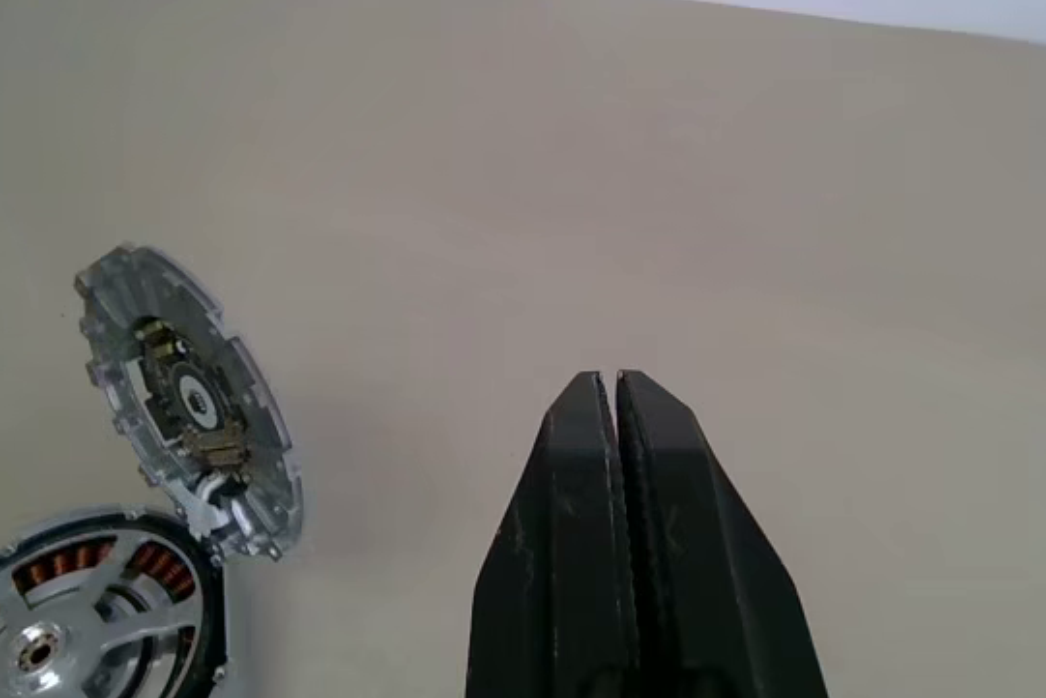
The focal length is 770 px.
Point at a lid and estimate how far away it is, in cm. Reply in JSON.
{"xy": [182, 383], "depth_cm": 20.5}
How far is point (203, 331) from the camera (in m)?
0.18
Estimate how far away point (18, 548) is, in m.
0.22
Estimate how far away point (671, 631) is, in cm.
6.2
